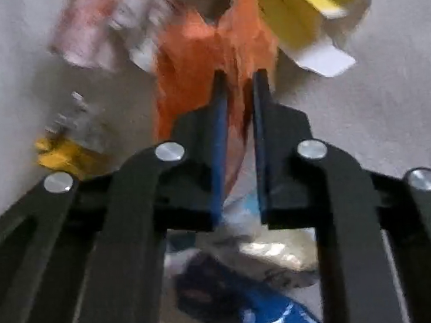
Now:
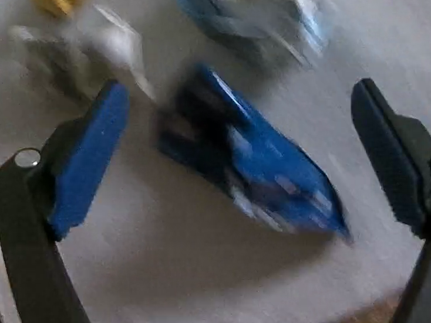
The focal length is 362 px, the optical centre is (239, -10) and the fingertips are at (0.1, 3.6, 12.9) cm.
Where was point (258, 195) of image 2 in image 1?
out of view
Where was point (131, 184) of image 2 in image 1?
out of view
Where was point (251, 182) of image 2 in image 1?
out of view
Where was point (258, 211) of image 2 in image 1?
out of view
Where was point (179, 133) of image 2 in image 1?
[195, 298]
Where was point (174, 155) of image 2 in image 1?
[194, 315]
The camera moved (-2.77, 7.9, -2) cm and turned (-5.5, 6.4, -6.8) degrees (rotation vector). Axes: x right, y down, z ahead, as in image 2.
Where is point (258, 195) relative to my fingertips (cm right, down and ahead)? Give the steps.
Same point in image 1: out of view, so can't triangulate
Estimated depth: about 13.7 cm
Right of the camera: about 0.8 cm
Down from the camera: about 8.8 cm
From the fingertips = (right, down, depth) - fingertips = (0.8, 8.8, 13.7) - (0.1, 3.6, 12.9) = (0.7, 5.2, 0.8) cm
Would closing now pinch that exact spot? no
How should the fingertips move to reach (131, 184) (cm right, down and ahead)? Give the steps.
Same point in image 1: out of view, so can't triangulate
Estimated depth: about 17.6 cm
Right of the camera: about -6.1 cm
Down from the camera: about 11.0 cm
From the fingertips = (right, down, depth) - fingertips = (-6.1, 11.0, 17.6) - (0.1, 3.6, 12.9) = (-6.2, 7.4, 4.7) cm
Would closing now pinch that exact spot? no
